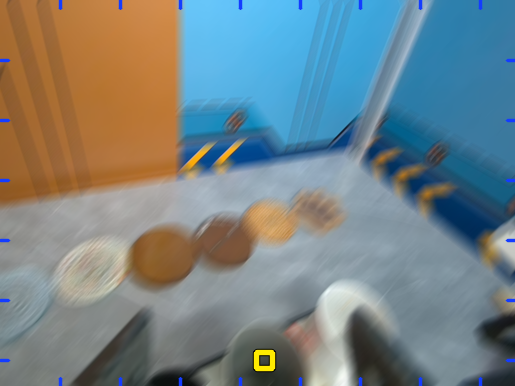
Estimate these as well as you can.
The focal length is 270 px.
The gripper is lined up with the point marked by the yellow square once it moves 1.8 centimeters to the right and 23.6 centimeters down.
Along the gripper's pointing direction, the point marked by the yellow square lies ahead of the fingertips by 12.6 centimeters.
